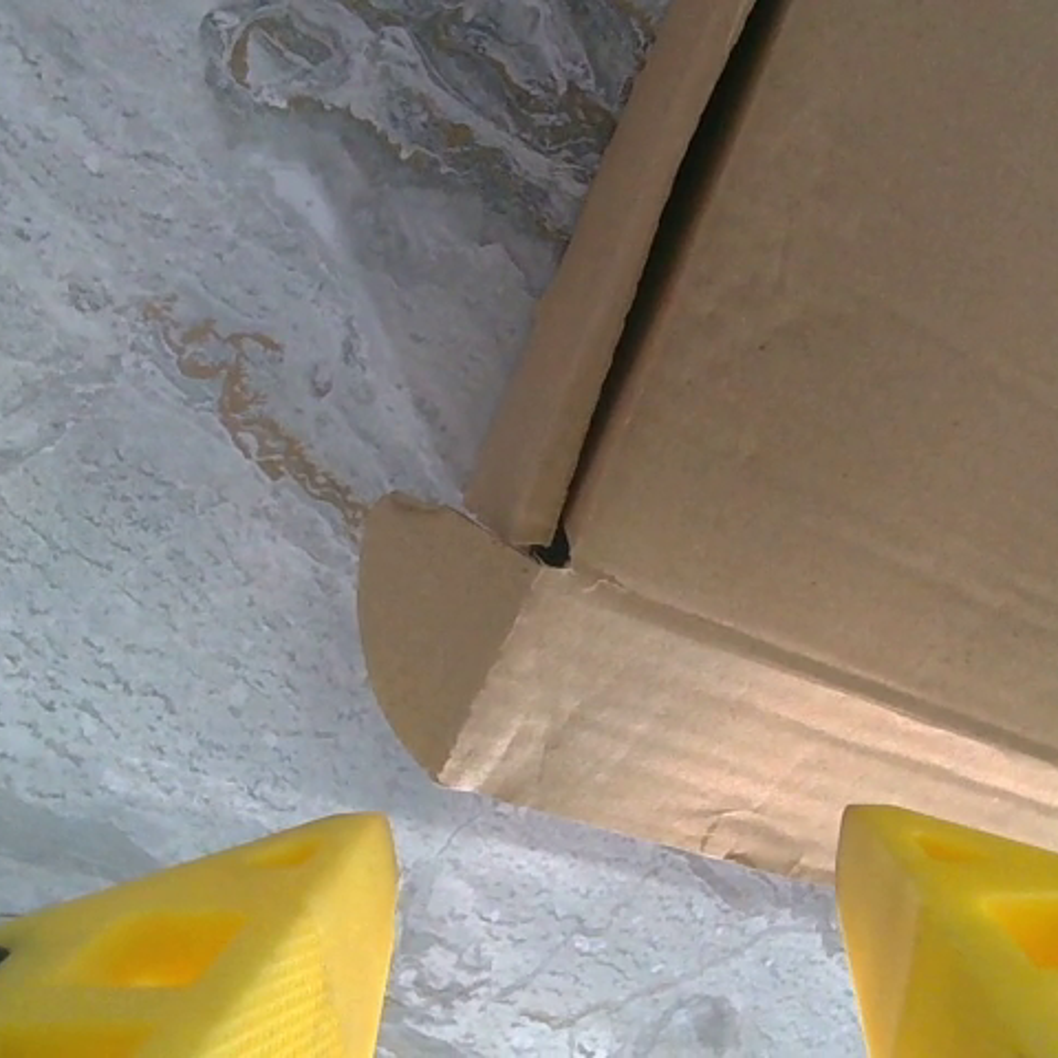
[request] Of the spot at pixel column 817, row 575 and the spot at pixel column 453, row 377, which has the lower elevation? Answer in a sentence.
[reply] It's the spot at pixel column 453, row 377.
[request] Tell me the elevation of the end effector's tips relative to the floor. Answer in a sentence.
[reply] The drop is 124 mm.
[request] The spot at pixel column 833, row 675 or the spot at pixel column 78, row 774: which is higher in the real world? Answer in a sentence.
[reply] It's the spot at pixel column 833, row 675.
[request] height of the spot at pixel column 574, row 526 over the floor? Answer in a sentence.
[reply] Its height is 58 mm.
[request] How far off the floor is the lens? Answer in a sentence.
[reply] The camera is at 203 mm.
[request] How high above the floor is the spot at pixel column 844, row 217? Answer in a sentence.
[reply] It's 55 mm up.
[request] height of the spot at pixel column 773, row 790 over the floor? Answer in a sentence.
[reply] Its height is 56 mm.
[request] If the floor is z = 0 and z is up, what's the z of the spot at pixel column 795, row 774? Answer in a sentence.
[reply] Its height is 57 mm.
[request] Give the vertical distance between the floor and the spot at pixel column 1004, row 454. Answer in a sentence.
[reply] Its height is 57 mm.
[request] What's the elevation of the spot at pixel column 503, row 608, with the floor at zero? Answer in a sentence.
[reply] It's 57 mm up.
